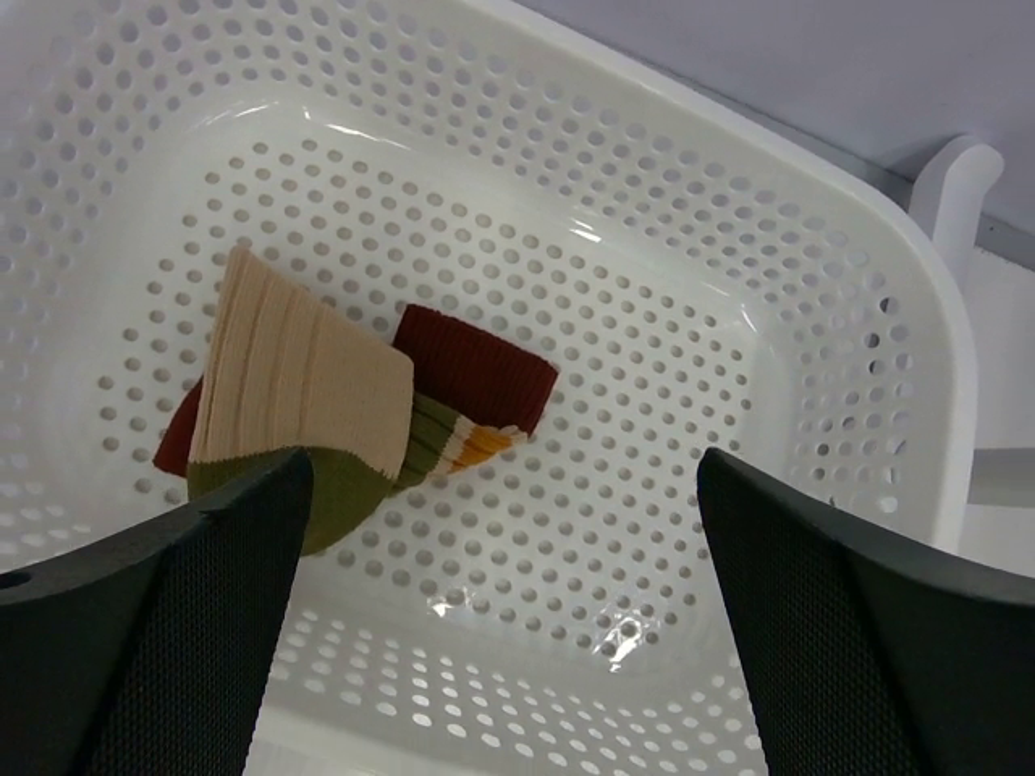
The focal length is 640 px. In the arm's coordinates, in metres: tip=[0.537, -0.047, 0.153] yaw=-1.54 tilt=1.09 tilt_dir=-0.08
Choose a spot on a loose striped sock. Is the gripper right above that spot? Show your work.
Loose striped sock: pixel (309, 396)
Where the gripper would land: (444, 493)
Error right in the image ≈ -0.054 m
Error up in the image ≈ 0.033 m
Image right, in the arm's axes = (cos(yaw), sin(yaw)) = (cos(-1.54), sin(-1.54)) = (0.031, -1.000)
Image up, in the arm's axes = (-sin(yaw), cos(yaw)) = (1.000, 0.031)
Move = error right · image right + error up · image up = -0.054 · (0.031, -1.000) + 0.033 · (1.000, 0.031) = (0.031, 0.055) m
New position = tip + move = (0.537, -0.047) + (0.031, 0.055) = (0.568, 0.008) m
Distance to move = √(0.031² + 0.055²) = 0.063 m
Lined up (within 0.02 m)? 0.063 ≥ 0.02, so no
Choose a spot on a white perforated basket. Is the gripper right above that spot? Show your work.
White perforated basket: pixel (777, 243)
Where the gripper would land: (444, 493)
Error right in the image ≈ 0.133 m
Error up in the image ≈ 0.103 m
Image right, in the arm's axes = (cos(yaw), sin(yaw)) = (cos(-1.54), sin(-1.54)) = (0.031, -1.000)
Image up, in the arm's axes = (-sin(yaw), cos(yaw)) = (1.000, 0.031)
Move = error right · image right + error up · image up = 0.133 · (0.031, -1.000) + 0.103 · (1.000, 0.031) = (0.107, -0.130) m
New position = tip + move = (0.537, -0.047) + (0.107, -0.130) = (0.644, -0.177) m
Distance to move = √(0.107² + (-0.130)²) = 0.168 m
Lined up (within 0.02 m)? 0.168 ≥ 0.02, so no
